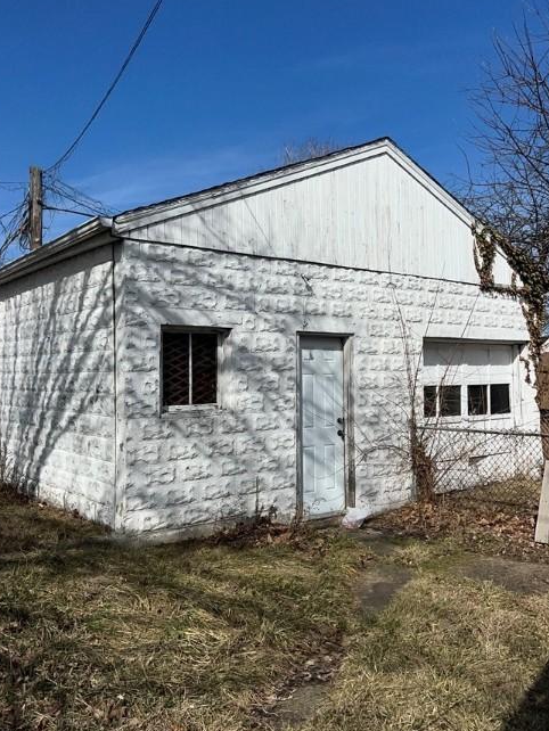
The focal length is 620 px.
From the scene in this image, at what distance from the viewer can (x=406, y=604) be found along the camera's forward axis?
5.01 m

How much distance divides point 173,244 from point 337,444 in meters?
3.37

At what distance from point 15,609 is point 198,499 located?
254 cm

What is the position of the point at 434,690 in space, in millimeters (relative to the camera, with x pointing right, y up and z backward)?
(916, -1864, -3633)

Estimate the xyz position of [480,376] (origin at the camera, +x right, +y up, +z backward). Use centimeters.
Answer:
(336, -17, -1030)

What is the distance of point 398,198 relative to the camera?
29.3 ft

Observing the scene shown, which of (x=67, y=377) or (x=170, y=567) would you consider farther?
(x=67, y=377)

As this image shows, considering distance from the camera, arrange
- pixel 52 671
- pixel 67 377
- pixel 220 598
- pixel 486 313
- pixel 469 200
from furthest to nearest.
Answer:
pixel 469 200
pixel 486 313
pixel 67 377
pixel 220 598
pixel 52 671

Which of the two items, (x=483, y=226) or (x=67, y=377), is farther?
(x=483, y=226)

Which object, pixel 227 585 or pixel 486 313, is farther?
pixel 486 313

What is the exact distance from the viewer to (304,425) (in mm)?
7699

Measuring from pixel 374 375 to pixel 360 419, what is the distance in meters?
0.65

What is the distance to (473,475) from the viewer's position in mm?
9686

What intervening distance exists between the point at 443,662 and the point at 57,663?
2378 mm

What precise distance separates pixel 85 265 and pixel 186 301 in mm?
1298

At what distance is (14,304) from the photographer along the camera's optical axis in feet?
30.0

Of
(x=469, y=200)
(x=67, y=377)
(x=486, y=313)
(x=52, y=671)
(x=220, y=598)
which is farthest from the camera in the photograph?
(x=469, y=200)

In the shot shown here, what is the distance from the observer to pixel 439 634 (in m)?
4.40

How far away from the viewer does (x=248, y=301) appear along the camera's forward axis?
7163mm

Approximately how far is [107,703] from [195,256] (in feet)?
14.8

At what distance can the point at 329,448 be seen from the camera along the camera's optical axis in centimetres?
801

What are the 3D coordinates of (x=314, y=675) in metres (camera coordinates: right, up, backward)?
(0.25, -1.92, -3.90)

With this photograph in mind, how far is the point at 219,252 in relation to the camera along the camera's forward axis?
6929 mm
